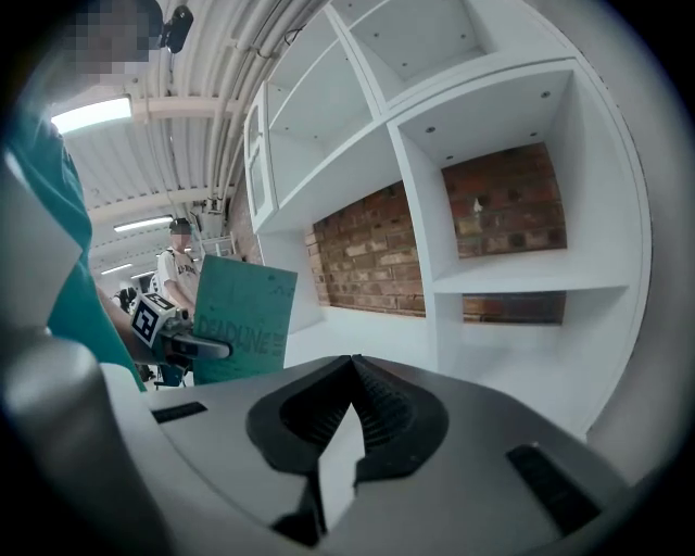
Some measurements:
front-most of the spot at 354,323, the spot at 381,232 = the spot at 381,232
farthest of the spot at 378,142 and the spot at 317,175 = the spot at 317,175
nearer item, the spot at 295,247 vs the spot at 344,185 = the spot at 344,185
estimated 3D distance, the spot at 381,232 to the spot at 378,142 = 14 inches
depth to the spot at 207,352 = 8 inches
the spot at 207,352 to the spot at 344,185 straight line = 19 inches
